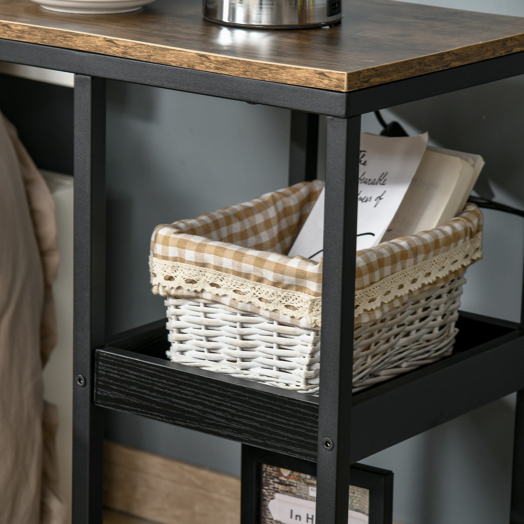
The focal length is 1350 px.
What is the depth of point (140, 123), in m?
1.631
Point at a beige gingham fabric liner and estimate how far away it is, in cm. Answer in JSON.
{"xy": [296, 282], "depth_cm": 112.0}
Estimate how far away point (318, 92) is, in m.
1.014
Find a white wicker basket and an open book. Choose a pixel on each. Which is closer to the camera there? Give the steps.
White wicker basket: pixel (285, 293), depth ≈ 112.4 cm
Open book: pixel (398, 191), depth ≈ 124.0 cm
Comparison: 112.4 < 124.0
Answer: white wicker basket
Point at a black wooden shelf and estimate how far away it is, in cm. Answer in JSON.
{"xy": [293, 410], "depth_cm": 111.4}
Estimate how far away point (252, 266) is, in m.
1.134
